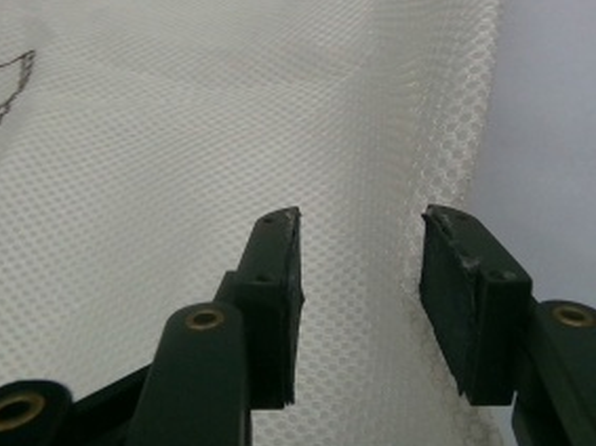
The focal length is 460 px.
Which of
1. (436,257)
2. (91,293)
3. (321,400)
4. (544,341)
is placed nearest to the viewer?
(544,341)

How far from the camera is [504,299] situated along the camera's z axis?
0.237 feet

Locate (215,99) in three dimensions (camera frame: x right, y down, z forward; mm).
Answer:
(-38, -59, 223)

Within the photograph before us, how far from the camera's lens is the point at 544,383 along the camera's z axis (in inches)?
2.55

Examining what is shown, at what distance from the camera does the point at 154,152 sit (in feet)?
0.703

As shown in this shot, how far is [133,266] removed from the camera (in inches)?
7.57

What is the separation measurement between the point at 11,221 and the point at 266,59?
13.4cm

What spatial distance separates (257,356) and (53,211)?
16.4 cm

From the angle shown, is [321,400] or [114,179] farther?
[114,179]

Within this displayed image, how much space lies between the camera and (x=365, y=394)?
0.130 meters

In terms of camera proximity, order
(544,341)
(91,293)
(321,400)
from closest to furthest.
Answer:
1. (544,341)
2. (321,400)
3. (91,293)

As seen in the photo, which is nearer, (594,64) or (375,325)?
(375,325)

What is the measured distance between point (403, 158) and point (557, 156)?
71 millimetres

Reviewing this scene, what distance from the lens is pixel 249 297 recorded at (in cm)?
7.6

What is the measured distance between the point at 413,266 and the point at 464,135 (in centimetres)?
4.0

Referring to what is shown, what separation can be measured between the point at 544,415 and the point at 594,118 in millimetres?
163

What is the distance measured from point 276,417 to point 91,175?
5.47 inches

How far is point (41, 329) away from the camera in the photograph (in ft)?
0.598

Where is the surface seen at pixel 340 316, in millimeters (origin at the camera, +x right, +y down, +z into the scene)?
(15, 32, 155)

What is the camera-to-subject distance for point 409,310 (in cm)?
12.4

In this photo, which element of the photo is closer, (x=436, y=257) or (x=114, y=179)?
(x=436, y=257)

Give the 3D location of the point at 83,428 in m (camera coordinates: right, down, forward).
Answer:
(-0.029, 0.028, 0.064)

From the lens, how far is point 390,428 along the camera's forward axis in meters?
0.119
